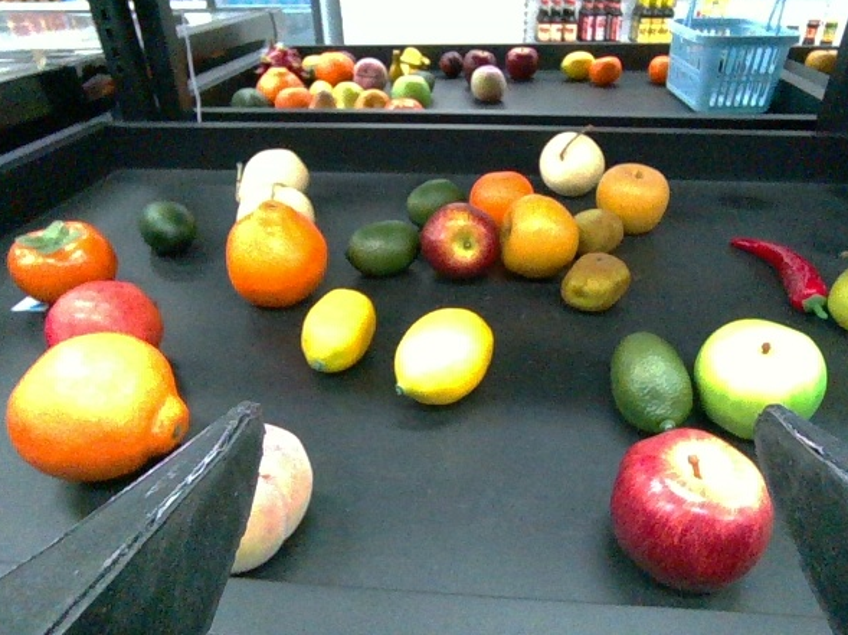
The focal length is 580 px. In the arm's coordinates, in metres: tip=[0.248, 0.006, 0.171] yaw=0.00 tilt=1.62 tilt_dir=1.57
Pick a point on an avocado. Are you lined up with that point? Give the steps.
Avocado: pixel (652, 380)
Spot straight below the gripper: below the picture
Gap right in the picture ≈ 0.124 m
Gap up in the picture ≈ 0.260 m
Picture right, in the arm's axes = (cos(yaw), sin(yaw)) = (cos(0.00), sin(0.00)) = (1.000, 0.000)
Picture up, in the arm's axes = (-sin(yaw), cos(yaw)) = (0.000, 1.000)
Move = gap right × picture right + gap up × picture up = 0.124 × (1.000, 0.000) + 0.260 × (0.000, 1.000) = (0.124, 0.260) m
Goal = tip + move = (0.248, 0.006) + (0.124, 0.260) = (0.372, 0.266) m
Distance to move = √(0.124² + 0.260²) = 0.288 m
Lined up (within 0.02 m)? 0.288 ≥ 0.02, so no
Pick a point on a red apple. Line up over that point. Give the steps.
Red apple: pixel (691, 507)
Spot straight below the gripper: below the picture
Gap right in the picture ≈ 0.102 m
Gap up in the picture ≈ 0.126 m
Picture right, in the arm's axes = (cos(yaw), sin(yaw)) = (cos(0.00), sin(0.00)) = (1.000, 0.000)
Picture up, in the arm's axes = (-sin(yaw), cos(yaw)) = (0.000, 1.000)
Move = gap right × picture right + gap up × picture up = 0.102 × (1.000, 0.000) + 0.126 × (0.000, 1.000) = (0.102, 0.126) m
Goal = tip + move = (0.248, 0.006) + (0.102, 0.126) = (0.350, 0.132) m
Distance to move = √(0.102² + 0.126²) = 0.162 m
Already lined up (within 0.02 m)? 0.162 ≥ 0.02, so no
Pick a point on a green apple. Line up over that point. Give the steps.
Green apple: pixel (760, 369)
Spot straight below the gripper: below the picture
Gap right in the picture ≈ 0.194 m
Gap up in the picture ≈ 0.249 m
Picture right, in the arm's axes = (cos(yaw), sin(yaw)) = (cos(0.00), sin(0.00)) = (1.000, 0.000)
Picture up, in the arm's axes = (-sin(yaw), cos(yaw)) = (0.000, 1.000)
Move = gap right × picture right + gap up × picture up = 0.194 × (1.000, 0.000) + 0.249 × (0.000, 1.000) = (0.194, 0.249) m
Goal = tip + move = (0.248, 0.006) + (0.194, 0.249) = (0.442, 0.255) m
Distance to move = √(0.194² + 0.249²) = 0.316 m
Already lined up (within 0.02 m)? 0.316 ≥ 0.02, so no
